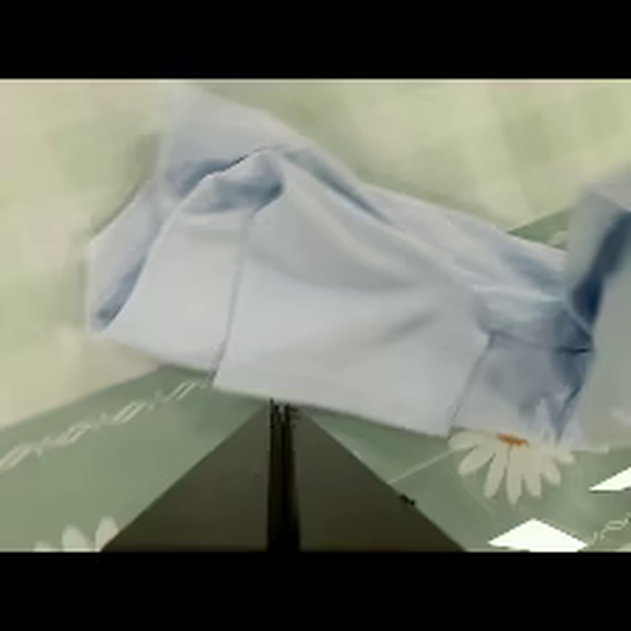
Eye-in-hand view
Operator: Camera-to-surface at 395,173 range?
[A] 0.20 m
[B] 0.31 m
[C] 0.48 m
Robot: [C] 0.48 m
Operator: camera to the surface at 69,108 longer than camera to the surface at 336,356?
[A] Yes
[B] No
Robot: [B] No
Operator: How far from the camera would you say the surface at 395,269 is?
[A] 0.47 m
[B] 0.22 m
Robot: [A] 0.47 m
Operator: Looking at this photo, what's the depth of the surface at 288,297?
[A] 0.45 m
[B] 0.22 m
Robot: [A] 0.45 m
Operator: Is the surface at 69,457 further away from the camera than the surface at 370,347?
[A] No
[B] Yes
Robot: [A] No
